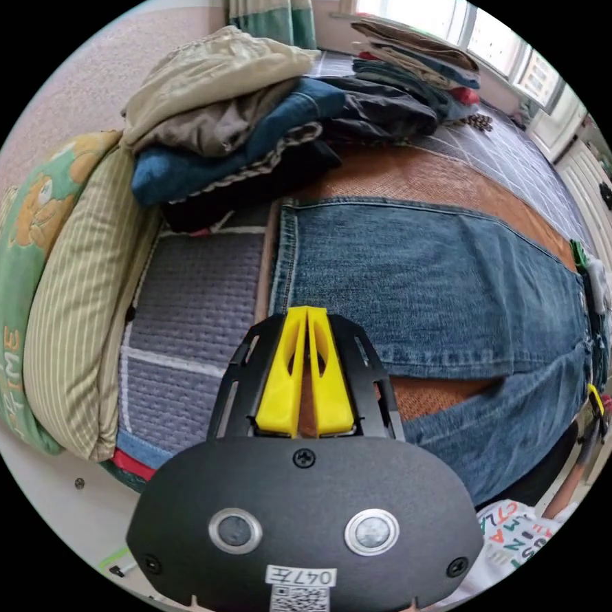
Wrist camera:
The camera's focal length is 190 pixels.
Camera-to-point x=411, y=334 range (inches)?
=> The estimated depth of point x=411, y=334 from the camera is 9.8 inches.
Camera-to-point x=168, y=434 range (inches)?
=> The estimated depth of point x=168, y=434 from the camera is 8.7 inches.
Camera-to-point x=311, y=221 range (inches)?
=> The estimated depth of point x=311, y=221 from the camera is 11.5 inches.
Camera-to-point x=194, y=357 range (inches)?
=> The estimated depth of point x=194, y=357 from the camera is 10.0 inches.
Camera-to-point x=454, y=230 range (inches)?
=> The estimated depth of point x=454, y=230 from the camera is 11.8 inches.
Camera-to-point x=179, y=303 range (inches)?
=> The estimated depth of point x=179, y=303 from the camera is 10.8 inches.
From the camera, how far is point x=468, y=291 (inches)?
=> The distance from the camera to point x=468, y=291 is 10.6 inches.
